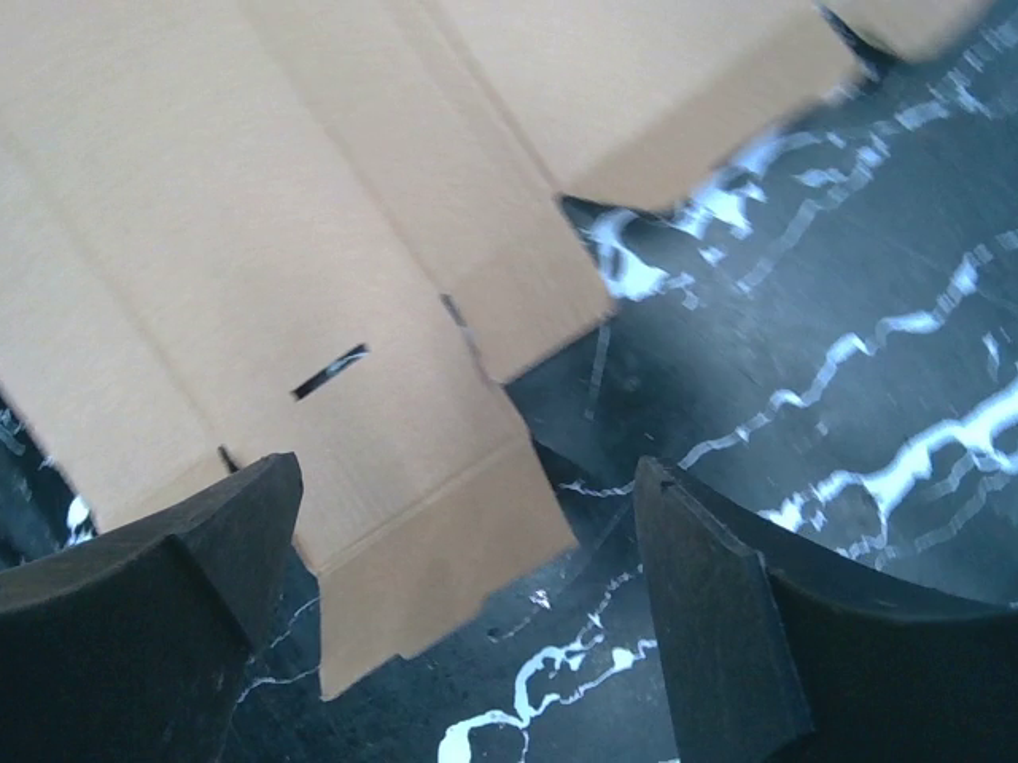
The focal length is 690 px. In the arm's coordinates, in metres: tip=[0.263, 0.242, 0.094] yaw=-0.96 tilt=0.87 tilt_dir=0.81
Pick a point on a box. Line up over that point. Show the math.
Box: pixel (212, 194)
Spot straight below the gripper: (524, 436)
Offset right in the image ≈ -0.108 m
Offset up in the image ≈ 0.084 m
Image right, in the arm's axes = (cos(yaw), sin(yaw)) = (cos(-0.96), sin(-0.96)) = (0.574, -0.819)
Image up, in the arm's axes = (-sin(yaw), cos(yaw)) = (0.819, 0.574)
Move = offset right × image right + offset up × image up = -0.108 × (0.574, -0.819) + 0.084 × (0.819, 0.574) = (0.007, 0.137) m
New position = tip + move = (0.263, 0.242) + (0.007, 0.137) = (0.270, 0.379) m
Length of the move = √(0.007² + 0.137²) = 0.137 m
Lined up before moving (within 0.02 m)? 0.137 ≥ 0.02, so no
